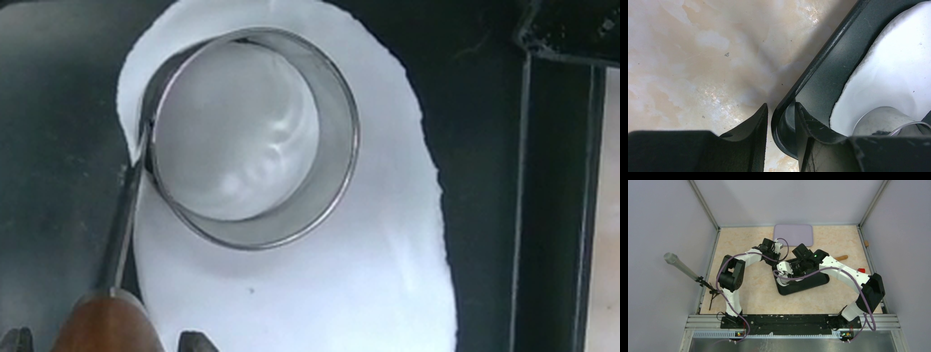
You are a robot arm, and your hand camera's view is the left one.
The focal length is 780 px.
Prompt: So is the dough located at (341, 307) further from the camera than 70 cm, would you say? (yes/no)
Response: No

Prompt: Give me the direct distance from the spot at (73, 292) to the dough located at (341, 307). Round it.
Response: About 10 cm

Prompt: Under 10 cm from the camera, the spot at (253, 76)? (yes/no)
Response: No

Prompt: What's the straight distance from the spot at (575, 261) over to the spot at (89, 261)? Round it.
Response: About 18 cm

